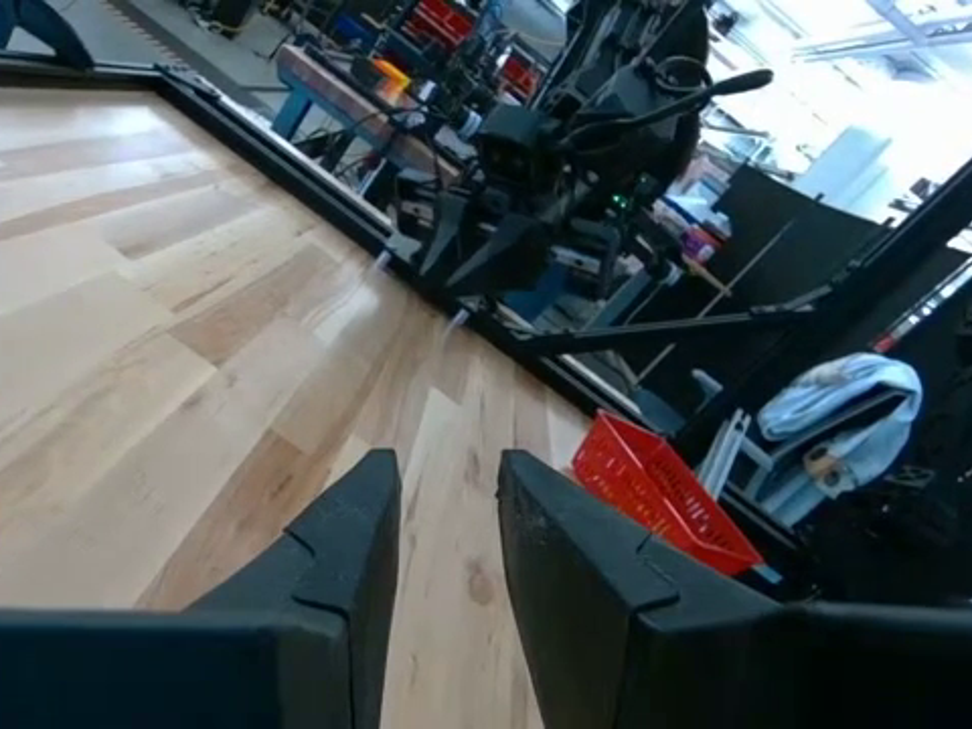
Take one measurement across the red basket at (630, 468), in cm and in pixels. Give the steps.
Real size ~ 16.5 cm
Edge pixels: (585, 439), (752, 545)
Size in the image = sqrt((752 - 585)**2 + (545 - 439)**2) = 198 px
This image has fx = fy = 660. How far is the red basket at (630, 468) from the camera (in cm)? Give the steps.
Depth = focal length * real size / size in the image = 660 * 16.5 / 198 = 55.0 cm
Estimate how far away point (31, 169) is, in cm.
43.0
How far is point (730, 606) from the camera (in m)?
0.059
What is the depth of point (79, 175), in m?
0.463
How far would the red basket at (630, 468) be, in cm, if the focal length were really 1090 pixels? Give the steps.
Depth = focal length * real size / size in the image = 1090 * 16.5 / 198 = 90.8 cm
